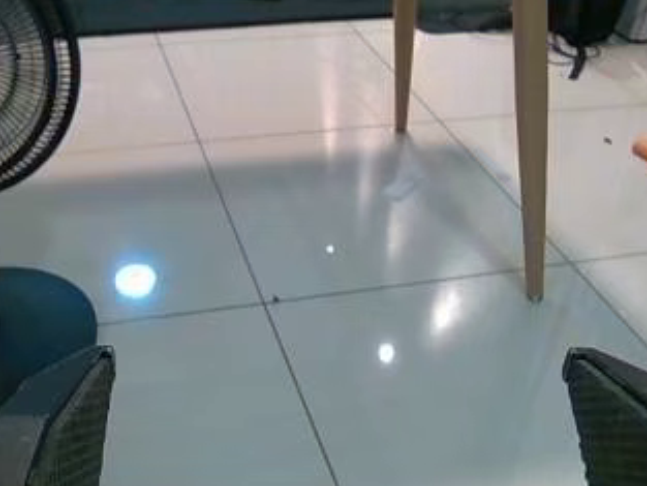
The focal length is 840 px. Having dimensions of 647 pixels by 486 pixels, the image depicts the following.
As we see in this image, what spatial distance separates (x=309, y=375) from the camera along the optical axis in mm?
1158

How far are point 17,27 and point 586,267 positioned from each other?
96.5 cm

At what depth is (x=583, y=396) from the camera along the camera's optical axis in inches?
4.33

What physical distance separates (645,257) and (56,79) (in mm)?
1013

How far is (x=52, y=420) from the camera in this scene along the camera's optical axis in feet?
0.286

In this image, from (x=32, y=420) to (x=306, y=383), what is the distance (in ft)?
3.511

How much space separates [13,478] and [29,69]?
0.944 meters

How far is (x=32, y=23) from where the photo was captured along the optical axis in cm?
93.8

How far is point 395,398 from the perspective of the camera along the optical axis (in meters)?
1.138

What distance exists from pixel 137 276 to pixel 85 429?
1.235m

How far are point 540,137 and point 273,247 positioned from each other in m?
0.458

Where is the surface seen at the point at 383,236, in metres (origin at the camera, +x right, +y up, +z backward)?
(0.099, 0.010, -1.446)

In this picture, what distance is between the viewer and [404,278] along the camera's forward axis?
4.456ft

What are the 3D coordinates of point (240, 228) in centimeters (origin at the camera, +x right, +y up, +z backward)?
(-14.3, 2.4, -142.9)

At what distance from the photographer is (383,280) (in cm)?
134.9

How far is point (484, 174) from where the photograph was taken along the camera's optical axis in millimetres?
1643

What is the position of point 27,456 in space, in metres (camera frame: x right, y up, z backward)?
(-0.030, -0.021, -0.081)

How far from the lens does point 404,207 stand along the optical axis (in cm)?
152.4
